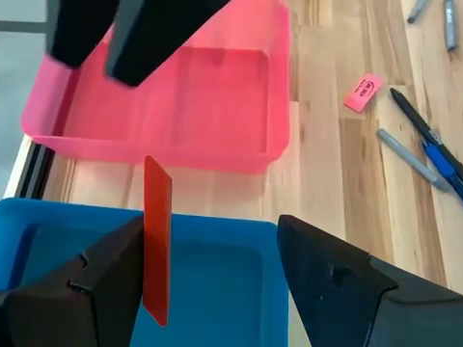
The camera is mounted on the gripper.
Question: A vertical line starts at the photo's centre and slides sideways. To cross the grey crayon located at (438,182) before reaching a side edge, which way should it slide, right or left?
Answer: right

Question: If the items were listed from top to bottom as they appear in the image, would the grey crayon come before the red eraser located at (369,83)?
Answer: no

